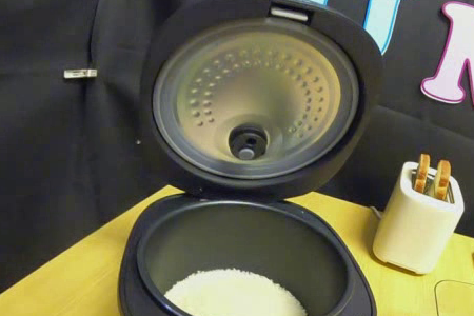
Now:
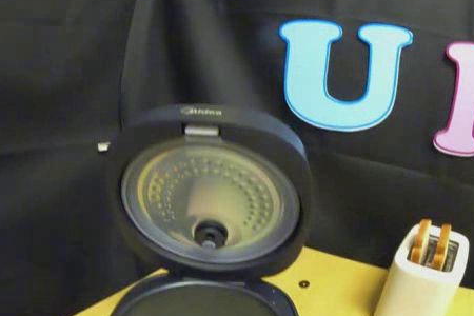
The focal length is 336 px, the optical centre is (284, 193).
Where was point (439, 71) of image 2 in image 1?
[434, 24]
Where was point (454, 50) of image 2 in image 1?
[450, 8]
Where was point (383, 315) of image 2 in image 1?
[385, 247]
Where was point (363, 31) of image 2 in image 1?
out of view
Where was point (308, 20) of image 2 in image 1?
out of view
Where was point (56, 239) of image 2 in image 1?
[14, 180]
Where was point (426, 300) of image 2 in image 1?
[429, 230]
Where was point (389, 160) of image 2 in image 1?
[377, 102]
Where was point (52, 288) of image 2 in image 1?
[8, 237]
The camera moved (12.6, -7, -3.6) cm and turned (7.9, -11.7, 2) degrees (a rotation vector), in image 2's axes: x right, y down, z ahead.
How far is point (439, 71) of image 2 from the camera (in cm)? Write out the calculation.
In image 1: (434, 24)
Lens distortion: too large to triangulate
Depth ≈ 69.0 cm
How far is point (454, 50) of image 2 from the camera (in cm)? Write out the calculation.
In image 1: (450, 8)
Lens distortion: too large to triangulate
Depth ≈ 66.1 cm
